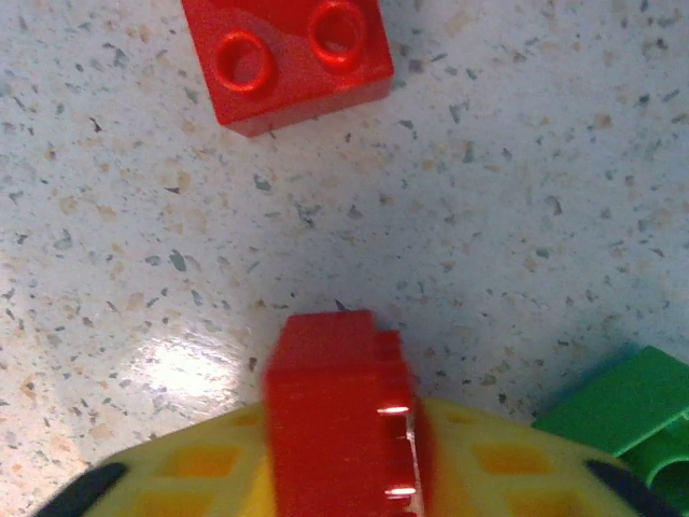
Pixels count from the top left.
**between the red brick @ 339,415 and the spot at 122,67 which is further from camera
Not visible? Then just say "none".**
Of the red brick @ 339,415 and the spot at 122,67, the one with the larger depth is the spot at 122,67.

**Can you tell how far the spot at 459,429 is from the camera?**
The depth of the spot at 459,429 is 2.9 inches.

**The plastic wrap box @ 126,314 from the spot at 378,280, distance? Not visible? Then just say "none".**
none

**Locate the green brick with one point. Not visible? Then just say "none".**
635,415

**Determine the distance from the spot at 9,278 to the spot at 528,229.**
distance from the spot at 9,278 to the spot at 528,229 is roughly 4.7 inches

